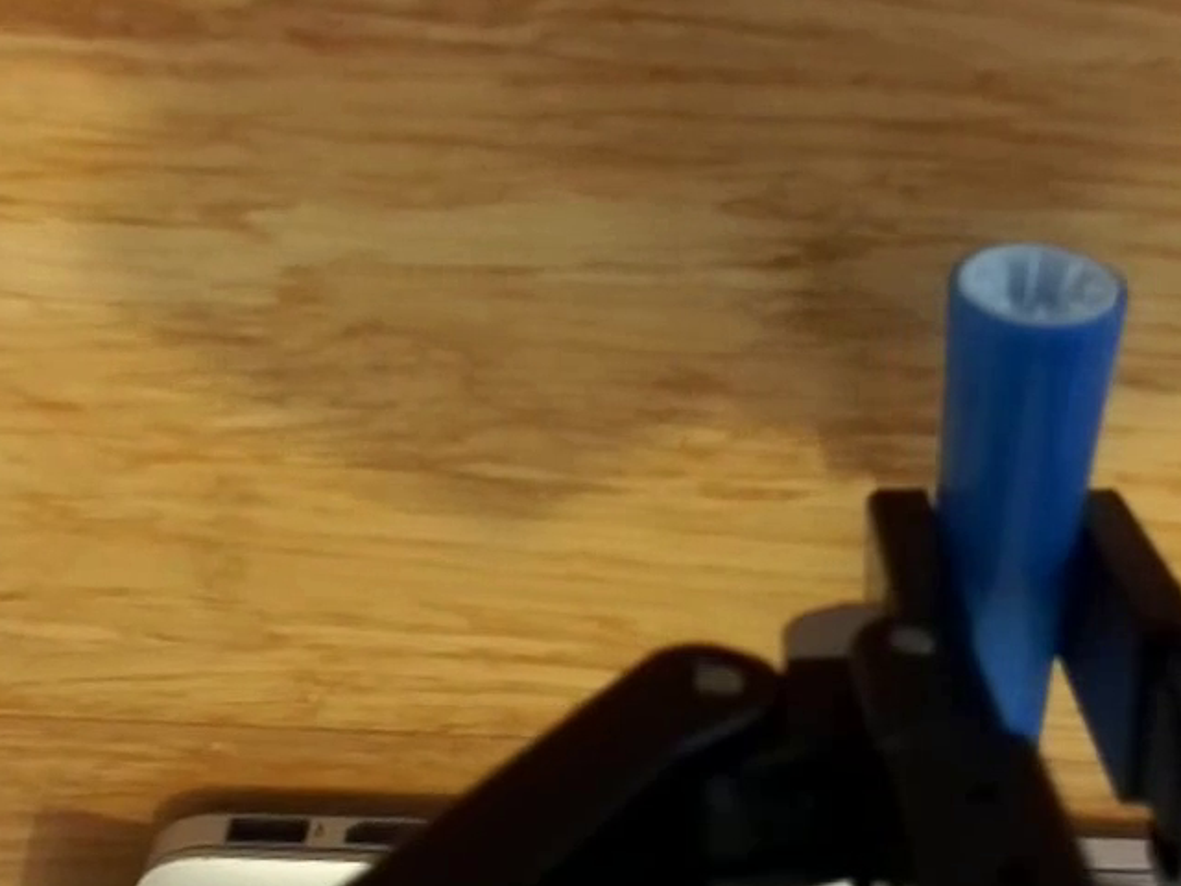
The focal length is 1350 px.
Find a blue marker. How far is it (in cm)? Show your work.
Location: (1034, 298)
Edge pixels: (940, 472), (1083, 500)
Span in pixels = √((1083 - 940)² + (500 - 472)²) = 146 px
Real span ≈ 1.6 cm
Depth = focal length · real span / span in pixels = 1350 · 1.6 / 146 = 14.8 cm
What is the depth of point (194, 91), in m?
0.16
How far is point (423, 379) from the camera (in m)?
0.18
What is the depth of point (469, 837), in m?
0.10
